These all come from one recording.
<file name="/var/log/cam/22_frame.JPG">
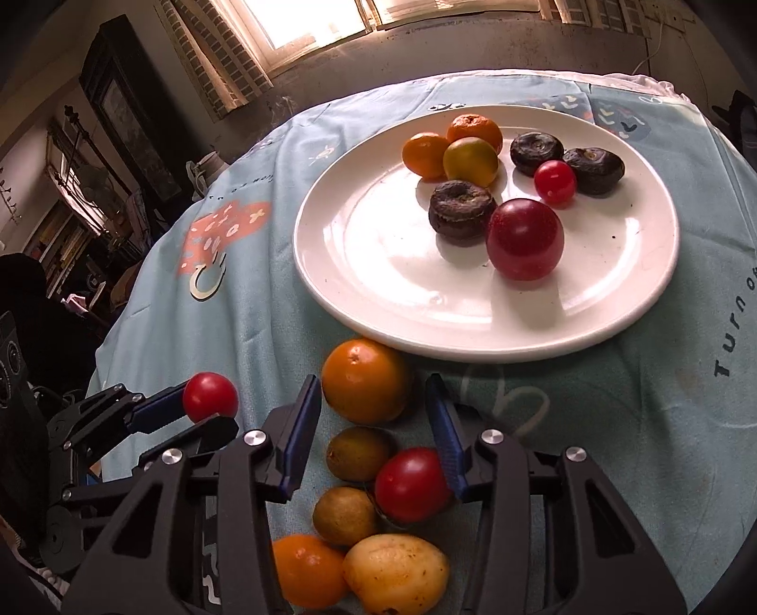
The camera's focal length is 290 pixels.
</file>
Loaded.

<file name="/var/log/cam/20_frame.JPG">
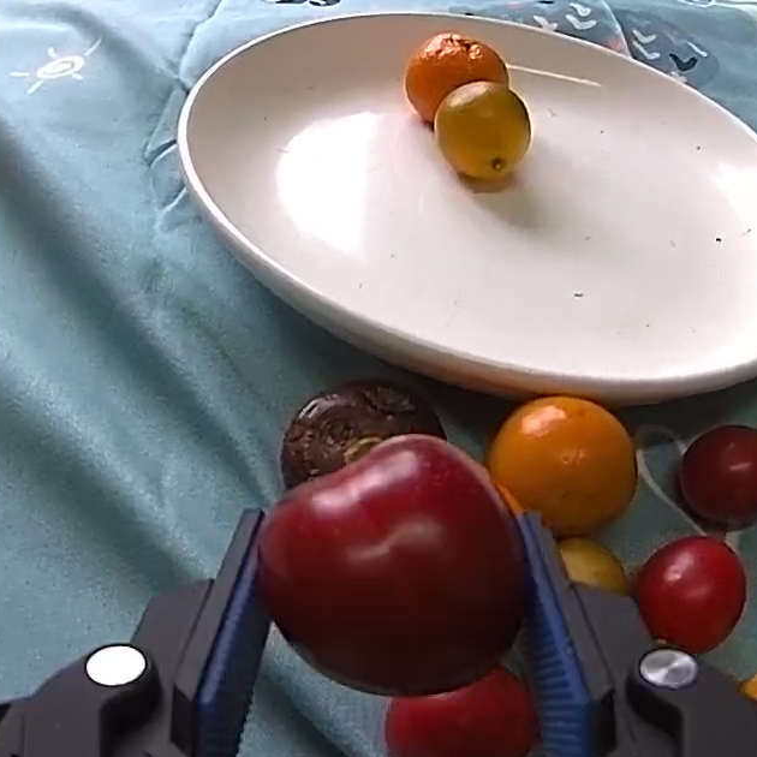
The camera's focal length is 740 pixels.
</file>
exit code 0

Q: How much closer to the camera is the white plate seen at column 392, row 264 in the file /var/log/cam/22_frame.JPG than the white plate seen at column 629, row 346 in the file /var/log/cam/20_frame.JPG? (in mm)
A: 61 millimetres
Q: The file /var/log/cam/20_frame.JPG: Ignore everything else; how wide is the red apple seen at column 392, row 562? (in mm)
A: 37 millimetres
